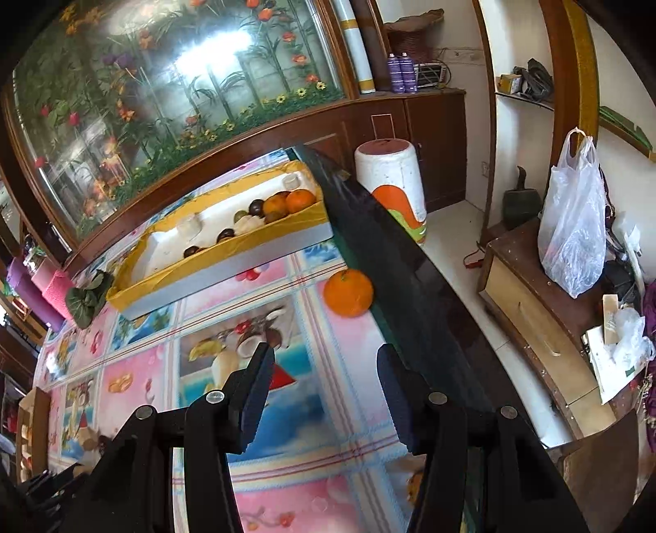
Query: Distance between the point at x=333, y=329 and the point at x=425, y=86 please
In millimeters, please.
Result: Around 1338 mm.
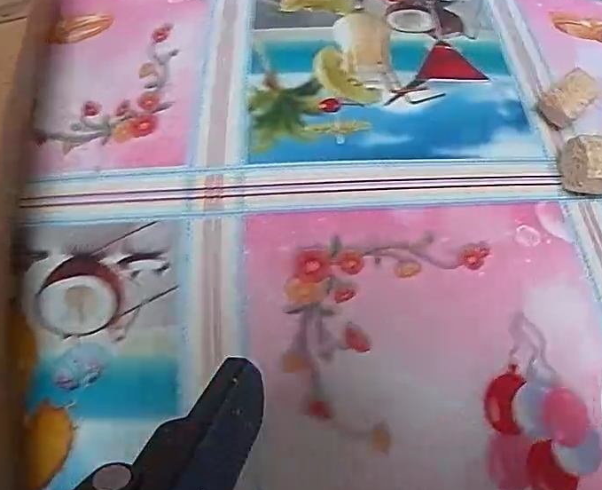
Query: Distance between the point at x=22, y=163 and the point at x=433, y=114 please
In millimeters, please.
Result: Around 173 mm.
